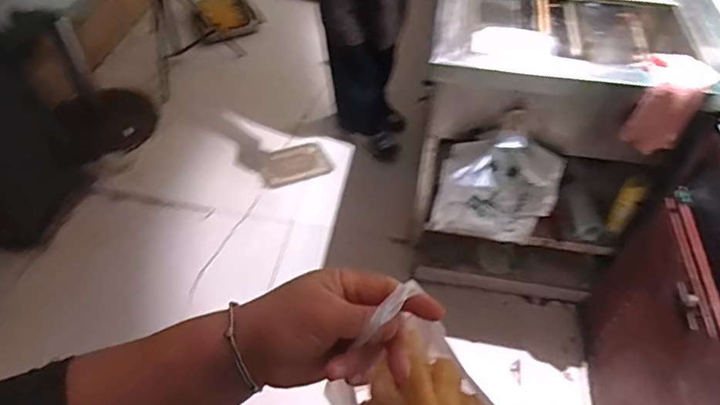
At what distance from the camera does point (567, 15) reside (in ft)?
4.98

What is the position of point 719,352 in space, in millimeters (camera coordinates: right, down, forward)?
(642, 265, 897)

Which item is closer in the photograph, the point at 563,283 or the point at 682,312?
the point at 682,312

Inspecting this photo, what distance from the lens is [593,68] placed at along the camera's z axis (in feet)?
3.54

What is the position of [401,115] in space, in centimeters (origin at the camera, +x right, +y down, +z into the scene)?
(17.1, -36.0, 200.7)

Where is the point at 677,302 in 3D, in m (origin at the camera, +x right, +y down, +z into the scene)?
(0.653, 0.203, 1.028)

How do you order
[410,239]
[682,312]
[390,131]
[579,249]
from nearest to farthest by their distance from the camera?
[682,312]
[579,249]
[410,239]
[390,131]

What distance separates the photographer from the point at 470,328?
161.0 cm

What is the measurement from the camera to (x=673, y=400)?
1.03 metres

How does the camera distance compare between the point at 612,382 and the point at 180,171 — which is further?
the point at 180,171

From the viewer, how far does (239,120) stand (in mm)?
1943

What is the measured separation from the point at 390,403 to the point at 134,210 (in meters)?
1.46

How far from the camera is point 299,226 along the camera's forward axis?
1.75m

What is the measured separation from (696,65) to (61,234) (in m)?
1.81

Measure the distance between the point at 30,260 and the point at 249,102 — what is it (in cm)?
91.3

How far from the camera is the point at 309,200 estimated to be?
1752 mm

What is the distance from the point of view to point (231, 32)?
2.23m

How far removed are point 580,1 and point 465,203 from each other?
811 millimetres

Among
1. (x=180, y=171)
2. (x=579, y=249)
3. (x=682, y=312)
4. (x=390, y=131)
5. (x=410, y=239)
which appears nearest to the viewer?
(x=682, y=312)

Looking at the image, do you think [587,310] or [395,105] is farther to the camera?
[395,105]

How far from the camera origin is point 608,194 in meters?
1.53

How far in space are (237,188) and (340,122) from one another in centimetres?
48.7

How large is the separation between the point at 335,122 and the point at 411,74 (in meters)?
0.36
